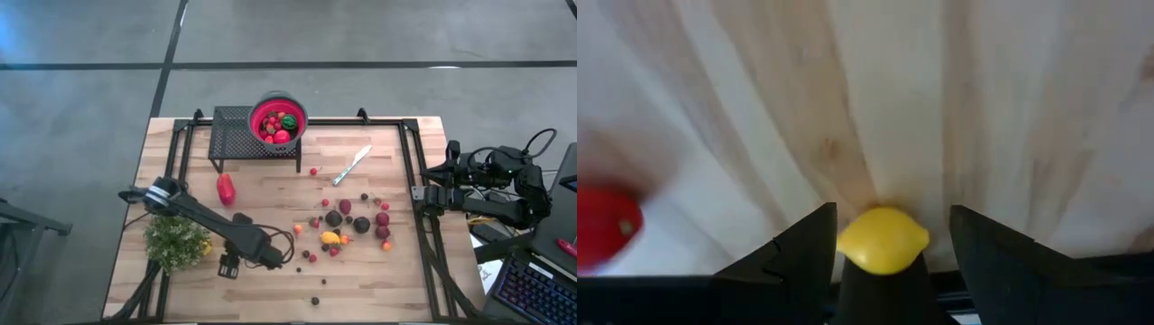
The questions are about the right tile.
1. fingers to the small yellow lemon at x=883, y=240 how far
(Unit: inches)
3.1in from the fingertips.
